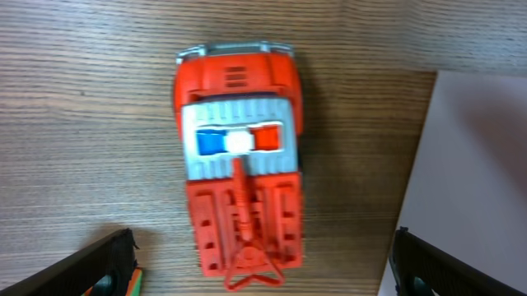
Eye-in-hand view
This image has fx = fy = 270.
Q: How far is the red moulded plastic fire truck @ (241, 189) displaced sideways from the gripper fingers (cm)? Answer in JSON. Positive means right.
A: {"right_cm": -0.8}
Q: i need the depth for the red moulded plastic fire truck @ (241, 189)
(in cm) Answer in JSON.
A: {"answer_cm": 10.1}
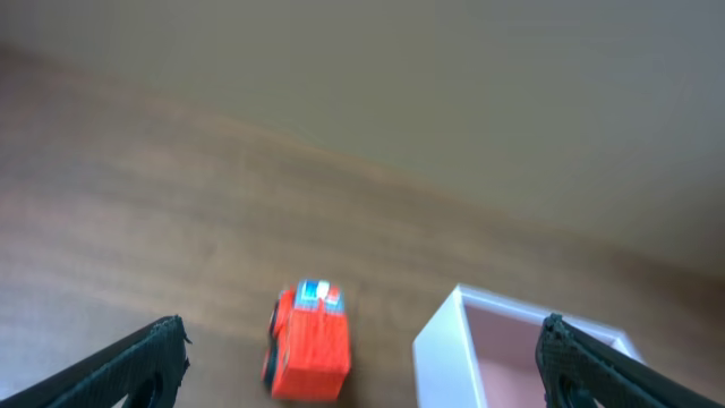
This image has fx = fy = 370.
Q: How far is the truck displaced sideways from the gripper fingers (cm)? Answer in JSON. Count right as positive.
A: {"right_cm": -3.9}
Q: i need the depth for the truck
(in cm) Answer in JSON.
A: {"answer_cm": 26.7}
